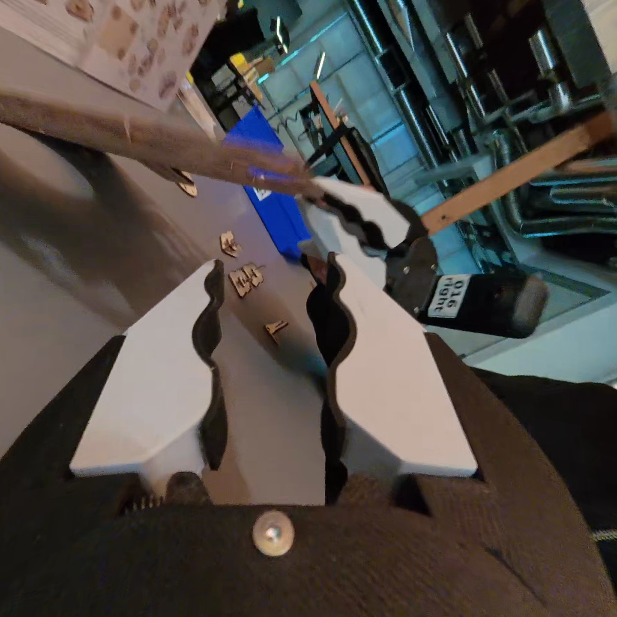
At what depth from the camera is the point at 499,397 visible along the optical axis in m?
0.419

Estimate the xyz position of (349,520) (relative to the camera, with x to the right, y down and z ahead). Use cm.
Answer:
(0.6, 3.1, 5.3)

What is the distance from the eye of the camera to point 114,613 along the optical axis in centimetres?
4.2

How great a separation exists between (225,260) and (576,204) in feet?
12.949

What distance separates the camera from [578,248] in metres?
3.829

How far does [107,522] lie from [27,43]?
34.5cm

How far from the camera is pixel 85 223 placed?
0.199 m

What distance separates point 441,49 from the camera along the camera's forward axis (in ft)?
13.753

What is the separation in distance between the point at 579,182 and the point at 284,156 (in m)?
3.645

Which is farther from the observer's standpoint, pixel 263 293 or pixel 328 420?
pixel 263 293

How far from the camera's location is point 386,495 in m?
0.068

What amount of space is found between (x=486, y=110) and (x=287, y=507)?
5.274 meters

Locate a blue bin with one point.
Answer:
(268, 216)

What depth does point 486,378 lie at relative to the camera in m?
0.461

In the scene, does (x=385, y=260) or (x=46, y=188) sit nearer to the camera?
(x=46, y=188)

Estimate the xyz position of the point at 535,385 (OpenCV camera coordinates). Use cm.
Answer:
(25.9, 8.8, 43.0)

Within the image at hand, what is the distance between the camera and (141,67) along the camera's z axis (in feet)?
1.157

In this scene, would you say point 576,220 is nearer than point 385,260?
No
